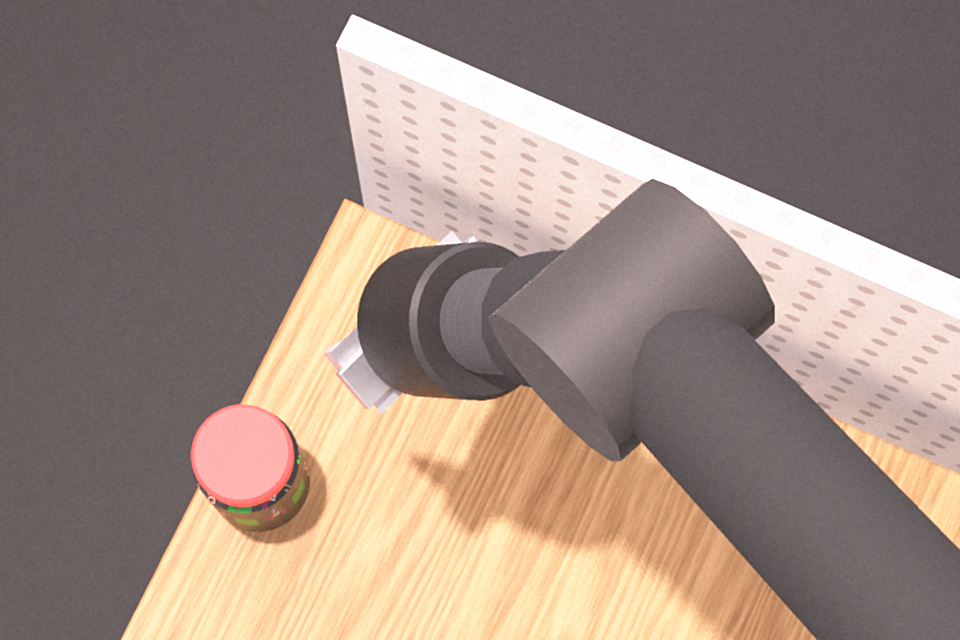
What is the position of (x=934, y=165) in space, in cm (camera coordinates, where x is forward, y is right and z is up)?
(188.7, 45.5, 15.5)

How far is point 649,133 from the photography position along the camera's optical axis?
189.4cm

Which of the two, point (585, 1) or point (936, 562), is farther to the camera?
point (585, 1)

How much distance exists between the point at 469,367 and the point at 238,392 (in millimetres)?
1023

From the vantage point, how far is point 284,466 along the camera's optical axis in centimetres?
104.2

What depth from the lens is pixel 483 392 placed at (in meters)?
0.84

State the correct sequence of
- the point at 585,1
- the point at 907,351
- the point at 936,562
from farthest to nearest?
the point at 585,1, the point at 907,351, the point at 936,562

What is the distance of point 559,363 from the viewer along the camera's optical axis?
2.272 ft

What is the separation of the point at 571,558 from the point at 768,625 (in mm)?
123

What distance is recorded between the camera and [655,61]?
1.91m

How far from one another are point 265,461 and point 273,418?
0.03 metres

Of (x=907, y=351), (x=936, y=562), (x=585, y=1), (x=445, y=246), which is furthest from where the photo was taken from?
(x=585, y=1)

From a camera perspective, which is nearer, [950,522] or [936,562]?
[936,562]

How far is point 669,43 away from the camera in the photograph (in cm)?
191.9

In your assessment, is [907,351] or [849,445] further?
[907,351]

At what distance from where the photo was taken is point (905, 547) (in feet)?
2.08

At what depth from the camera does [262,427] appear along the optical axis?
41.25 inches

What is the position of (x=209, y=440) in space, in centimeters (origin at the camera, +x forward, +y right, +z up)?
(104.6, -15.0, -6.7)

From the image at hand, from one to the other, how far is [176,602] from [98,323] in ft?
2.50

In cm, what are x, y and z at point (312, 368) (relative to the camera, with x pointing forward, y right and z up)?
(115.8, -10.3, -3.0)

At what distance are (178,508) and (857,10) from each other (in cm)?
84.7

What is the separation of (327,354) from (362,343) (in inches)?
2.22

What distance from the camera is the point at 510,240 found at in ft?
4.05
